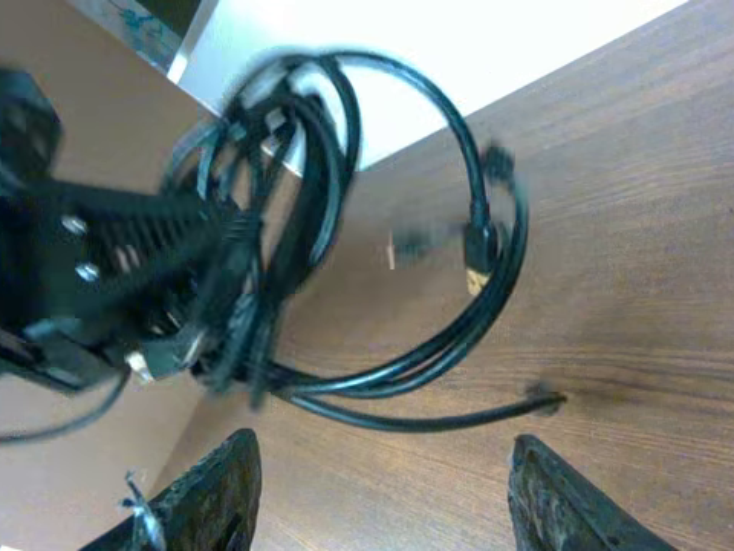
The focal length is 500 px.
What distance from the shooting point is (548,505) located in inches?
2.85

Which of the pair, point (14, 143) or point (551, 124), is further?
point (551, 124)

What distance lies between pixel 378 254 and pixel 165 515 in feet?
2.13

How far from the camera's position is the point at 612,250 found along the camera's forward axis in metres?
0.38

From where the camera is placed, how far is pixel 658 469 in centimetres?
26.6

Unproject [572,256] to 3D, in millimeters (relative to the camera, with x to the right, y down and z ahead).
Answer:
(173, -16, 408)

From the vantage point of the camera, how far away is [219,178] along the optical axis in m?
0.22

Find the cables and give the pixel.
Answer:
(431, 355)

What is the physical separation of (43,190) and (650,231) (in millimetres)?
373

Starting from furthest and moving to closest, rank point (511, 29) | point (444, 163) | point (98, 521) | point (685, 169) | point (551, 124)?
point (98, 521) > point (444, 163) > point (511, 29) > point (551, 124) > point (685, 169)

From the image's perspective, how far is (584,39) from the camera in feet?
1.82

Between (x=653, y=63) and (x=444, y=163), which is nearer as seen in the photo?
(x=653, y=63)

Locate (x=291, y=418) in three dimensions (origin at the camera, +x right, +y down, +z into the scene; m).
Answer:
(-0.095, 0.181, 0.635)

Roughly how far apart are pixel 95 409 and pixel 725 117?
941mm

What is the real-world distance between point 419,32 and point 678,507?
605 millimetres

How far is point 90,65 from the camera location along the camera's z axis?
880 millimetres

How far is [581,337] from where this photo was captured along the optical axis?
355 mm

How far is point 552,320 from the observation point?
0.39 m
